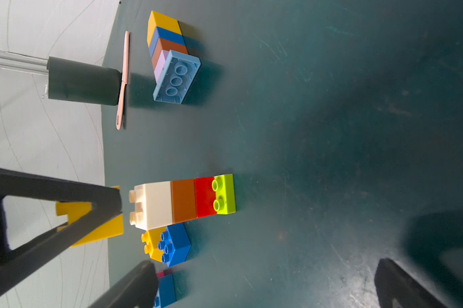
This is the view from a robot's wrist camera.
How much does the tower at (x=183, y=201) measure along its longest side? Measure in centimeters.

7.9

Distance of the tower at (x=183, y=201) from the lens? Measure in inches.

7.3

